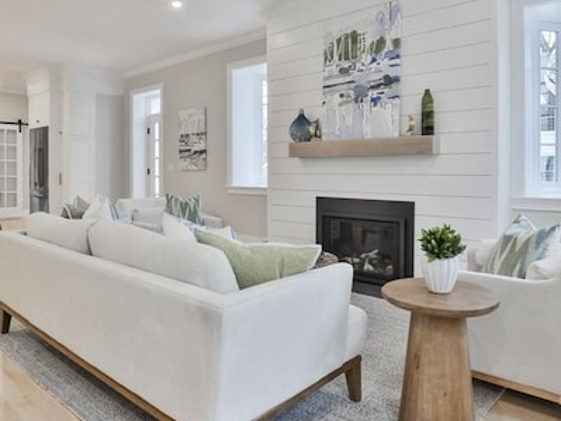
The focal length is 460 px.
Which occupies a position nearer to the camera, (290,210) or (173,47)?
(290,210)

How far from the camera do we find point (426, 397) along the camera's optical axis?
6.21 ft

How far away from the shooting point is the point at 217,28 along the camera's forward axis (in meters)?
5.32

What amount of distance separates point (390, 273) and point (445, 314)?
7.66 ft

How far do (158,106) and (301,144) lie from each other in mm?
4043

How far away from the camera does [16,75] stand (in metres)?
7.89

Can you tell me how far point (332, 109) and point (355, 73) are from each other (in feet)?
1.24

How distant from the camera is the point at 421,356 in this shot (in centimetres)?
190

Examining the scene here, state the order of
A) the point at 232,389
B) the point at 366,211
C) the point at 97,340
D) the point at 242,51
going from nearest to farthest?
the point at 232,389
the point at 97,340
the point at 366,211
the point at 242,51

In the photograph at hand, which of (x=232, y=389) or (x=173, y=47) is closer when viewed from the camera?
(x=232, y=389)

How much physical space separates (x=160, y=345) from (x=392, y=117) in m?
2.89

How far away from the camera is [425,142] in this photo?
3.60 m

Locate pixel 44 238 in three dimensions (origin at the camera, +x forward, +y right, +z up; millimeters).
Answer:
(2715, -1423, -167)

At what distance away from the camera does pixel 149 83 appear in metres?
7.19

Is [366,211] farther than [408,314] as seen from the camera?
Yes

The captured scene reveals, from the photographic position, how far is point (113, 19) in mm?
4901

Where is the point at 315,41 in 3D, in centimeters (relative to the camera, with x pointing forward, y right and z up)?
(435, 34, 164)

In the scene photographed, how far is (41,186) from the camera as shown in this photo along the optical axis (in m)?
7.61

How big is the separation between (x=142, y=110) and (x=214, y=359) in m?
6.87

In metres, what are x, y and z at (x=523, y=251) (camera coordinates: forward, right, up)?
(2.30, 1.20, -0.20)

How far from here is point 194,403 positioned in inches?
61.4

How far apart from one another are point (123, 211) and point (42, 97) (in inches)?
172

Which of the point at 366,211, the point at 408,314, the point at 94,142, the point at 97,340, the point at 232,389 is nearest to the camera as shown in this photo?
the point at 232,389
